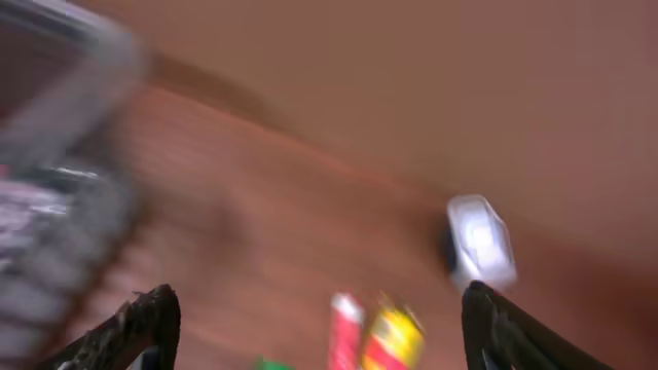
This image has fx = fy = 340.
1. Range to the surface at (x=372, y=82)?
a) 49.8 cm b) 74.9 cm
a
2. distance camera the surface at (x=257, y=69)
a) 27.7 cm b) 7.0 cm c) 55.2 cm d) 13.9 cm
c
3. What's the distance to the surface at (x=587, y=188) from the camera position?
a) 226.1 cm b) 51.4 cm c) 84.2 cm d) 137.9 cm
b
4. Please report the distance between the lens and the surface at (x=258, y=110).
a) 127.0 cm b) 62.8 cm
b
5. How far is the surface at (x=102, y=239) from where the picture was taken?
a) 47.4 cm b) 97.8 cm c) 68.1 cm d) 33.0 cm
a
6. For the surface at (x=516, y=70) and the surface at (x=533, y=179), which is farther from the camera?
a) the surface at (x=516, y=70) b) the surface at (x=533, y=179)
b
7. How far are the surface at (x=516, y=70) and the surface at (x=533, y=179) from each other?
a) 20.5 cm b) 40.3 cm
a
